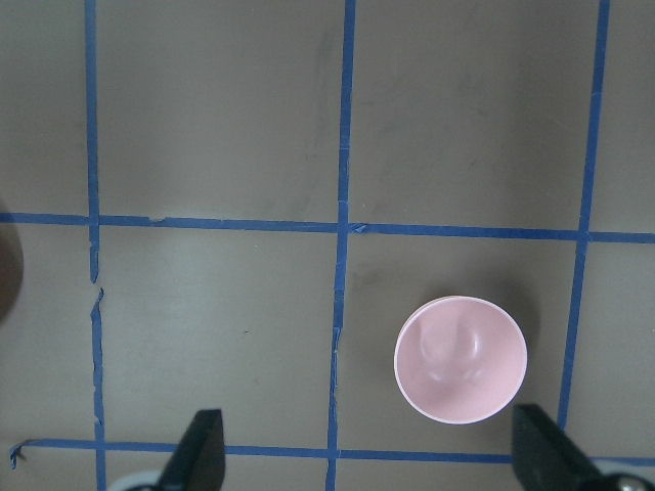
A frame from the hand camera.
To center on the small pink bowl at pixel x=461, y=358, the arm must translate right.
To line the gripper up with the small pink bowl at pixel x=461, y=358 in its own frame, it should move 11.8 cm to the right and 8.7 cm down.
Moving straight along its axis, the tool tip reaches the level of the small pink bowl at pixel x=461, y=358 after 31.2 cm.
